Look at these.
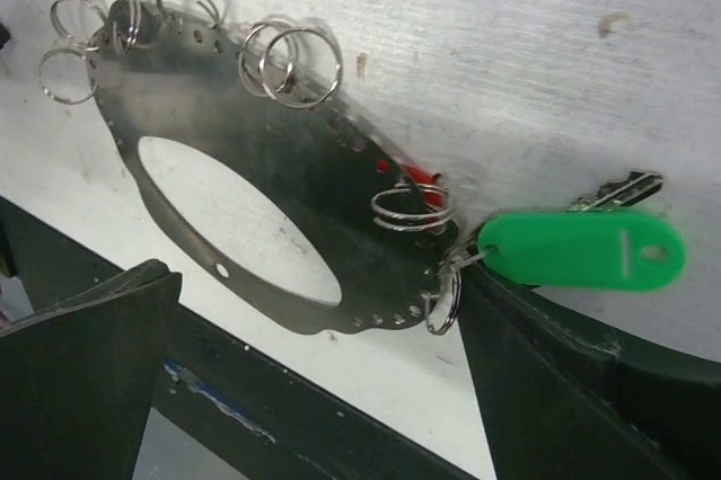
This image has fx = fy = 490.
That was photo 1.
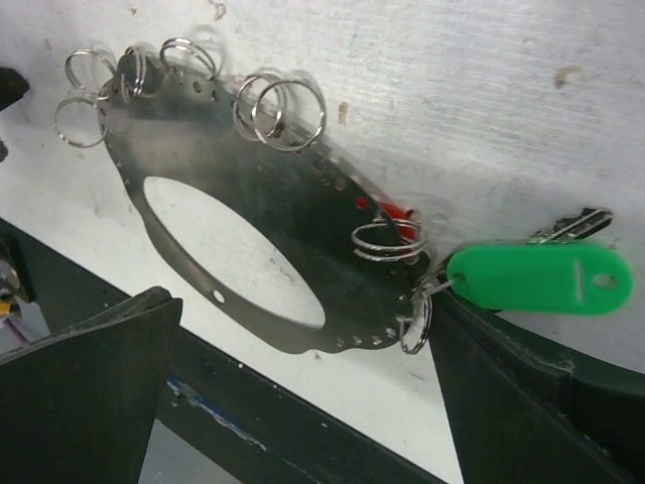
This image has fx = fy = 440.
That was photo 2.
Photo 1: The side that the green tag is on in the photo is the right.
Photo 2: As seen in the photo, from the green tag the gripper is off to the left.
